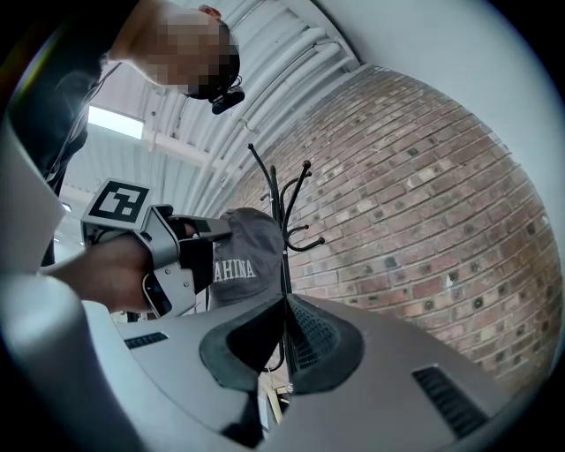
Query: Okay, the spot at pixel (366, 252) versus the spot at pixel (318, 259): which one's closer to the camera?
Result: spot at pixel (366, 252)
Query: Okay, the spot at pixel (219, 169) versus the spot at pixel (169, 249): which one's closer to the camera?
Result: spot at pixel (169, 249)
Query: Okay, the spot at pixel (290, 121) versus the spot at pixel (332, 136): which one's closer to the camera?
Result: spot at pixel (332, 136)
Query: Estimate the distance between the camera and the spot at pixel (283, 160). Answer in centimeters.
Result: 97.5
